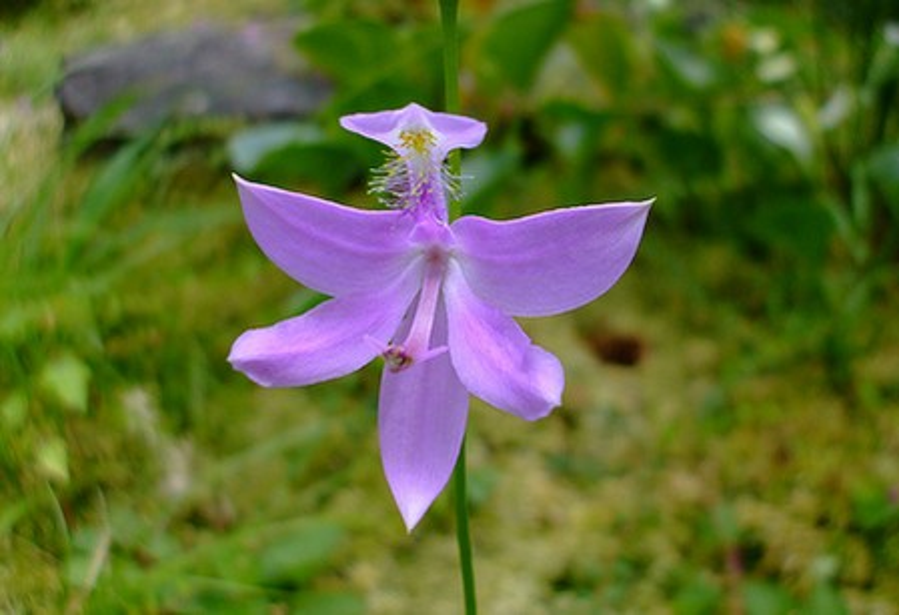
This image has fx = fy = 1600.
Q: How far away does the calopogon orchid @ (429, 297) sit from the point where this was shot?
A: 0.161 m.
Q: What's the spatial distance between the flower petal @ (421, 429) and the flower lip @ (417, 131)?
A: 0.030 m.
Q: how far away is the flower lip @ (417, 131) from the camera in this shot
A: 0.162 m.
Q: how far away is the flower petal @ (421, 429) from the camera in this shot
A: 0.162 m.
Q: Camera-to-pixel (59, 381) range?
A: 0.220 m.
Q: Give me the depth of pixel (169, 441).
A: 0.234 m.
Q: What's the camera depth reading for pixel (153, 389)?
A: 0.241 m.
